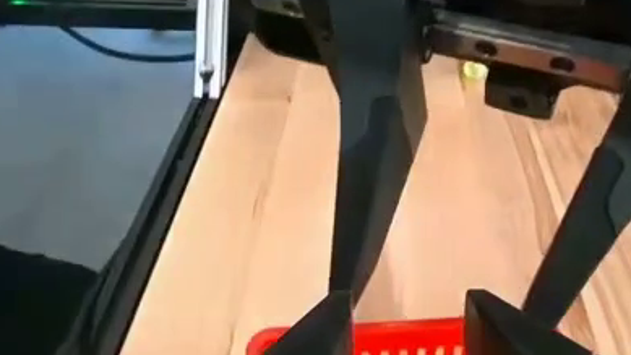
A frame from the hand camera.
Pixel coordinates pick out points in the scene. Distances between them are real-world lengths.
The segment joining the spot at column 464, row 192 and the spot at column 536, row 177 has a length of 52 mm.
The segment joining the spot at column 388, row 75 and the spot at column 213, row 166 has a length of 242 mm.
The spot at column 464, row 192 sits 327 mm from the camera.
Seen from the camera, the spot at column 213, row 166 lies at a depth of 354 mm.
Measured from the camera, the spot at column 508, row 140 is 367 mm away.
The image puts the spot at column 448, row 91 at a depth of 418 mm.
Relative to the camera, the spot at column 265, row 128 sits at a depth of 384 mm.
